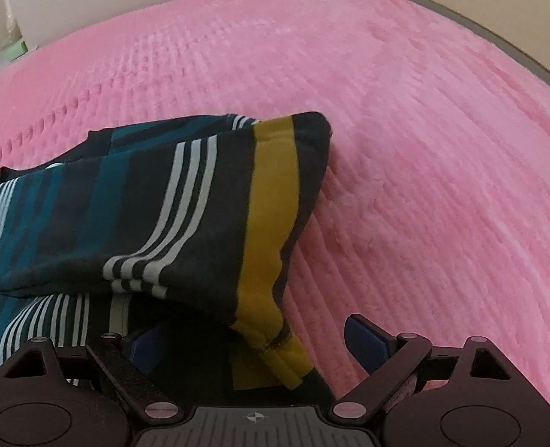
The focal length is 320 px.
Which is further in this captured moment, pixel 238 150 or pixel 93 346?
pixel 238 150

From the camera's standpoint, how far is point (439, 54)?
1.330 ft

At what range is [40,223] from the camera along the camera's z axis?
0.21 metres

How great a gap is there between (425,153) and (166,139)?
0.23 metres

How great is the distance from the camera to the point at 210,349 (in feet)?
0.50

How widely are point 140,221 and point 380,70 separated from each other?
332mm

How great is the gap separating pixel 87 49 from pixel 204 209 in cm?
61.1

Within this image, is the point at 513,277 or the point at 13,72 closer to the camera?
the point at 513,277

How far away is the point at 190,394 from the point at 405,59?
462 millimetres

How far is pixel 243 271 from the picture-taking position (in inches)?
6.33

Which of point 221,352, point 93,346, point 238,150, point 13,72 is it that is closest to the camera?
point 93,346

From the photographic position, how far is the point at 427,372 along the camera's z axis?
8.0 cm

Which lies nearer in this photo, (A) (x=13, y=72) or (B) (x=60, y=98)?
(B) (x=60, y=98)

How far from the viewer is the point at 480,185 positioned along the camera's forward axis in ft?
0.76

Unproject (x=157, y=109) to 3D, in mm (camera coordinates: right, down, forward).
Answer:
(-127, -127, 317)

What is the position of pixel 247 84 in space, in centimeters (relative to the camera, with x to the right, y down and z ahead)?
(-3.0, -15.8, 33.6)

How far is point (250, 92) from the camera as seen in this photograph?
1.059 ft

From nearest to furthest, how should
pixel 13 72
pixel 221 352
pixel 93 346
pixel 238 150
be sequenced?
1. pixel 93 346
2. pixel 221 352
3. pixel 238 150
4. pixel 13 72

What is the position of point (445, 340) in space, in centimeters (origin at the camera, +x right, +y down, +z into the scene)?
(10.0, 6.6, 15.7)

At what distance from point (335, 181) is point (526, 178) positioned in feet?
0.66

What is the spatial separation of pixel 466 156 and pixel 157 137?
0.28m

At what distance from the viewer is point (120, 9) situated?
2.432 ft

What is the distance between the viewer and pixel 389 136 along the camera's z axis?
26.9 centimetres
